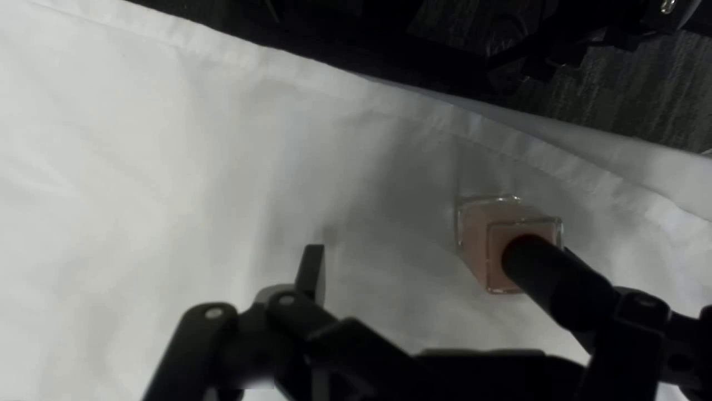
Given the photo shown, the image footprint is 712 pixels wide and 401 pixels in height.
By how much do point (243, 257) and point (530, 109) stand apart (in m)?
1.044

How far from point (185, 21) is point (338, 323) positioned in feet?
0.456

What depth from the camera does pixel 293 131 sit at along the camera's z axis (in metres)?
0.174

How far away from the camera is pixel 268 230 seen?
0.599 feet

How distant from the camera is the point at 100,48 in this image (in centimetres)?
16.8

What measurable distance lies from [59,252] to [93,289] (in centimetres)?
2.2

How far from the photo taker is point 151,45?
0.167 meters

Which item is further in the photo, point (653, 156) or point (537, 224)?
point (653, 156)

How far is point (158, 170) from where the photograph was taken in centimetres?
17.7

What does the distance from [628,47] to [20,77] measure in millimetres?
290

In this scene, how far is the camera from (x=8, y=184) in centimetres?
17.8

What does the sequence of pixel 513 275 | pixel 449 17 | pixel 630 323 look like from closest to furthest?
pixel 630 323, pixel 513 275, pixel 449 17

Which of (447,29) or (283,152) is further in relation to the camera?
(447,29)

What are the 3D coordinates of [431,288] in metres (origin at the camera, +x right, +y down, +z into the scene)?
(0.034, 0.040, 0.189)

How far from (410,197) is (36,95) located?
163 millimetres

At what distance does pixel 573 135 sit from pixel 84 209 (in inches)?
8.50

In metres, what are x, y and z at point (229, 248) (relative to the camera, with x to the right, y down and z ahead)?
(-0.058, 0.020, 0.184)

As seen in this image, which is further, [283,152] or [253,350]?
[283,152]

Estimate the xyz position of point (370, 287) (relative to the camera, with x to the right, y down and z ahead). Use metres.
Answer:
(0.006, 0.039, 0.188)

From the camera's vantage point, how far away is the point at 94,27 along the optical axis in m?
0.166

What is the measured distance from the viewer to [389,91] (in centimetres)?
17.1

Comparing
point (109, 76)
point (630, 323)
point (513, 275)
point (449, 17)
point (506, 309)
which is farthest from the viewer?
point (449, 17)

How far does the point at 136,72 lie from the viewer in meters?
0.169
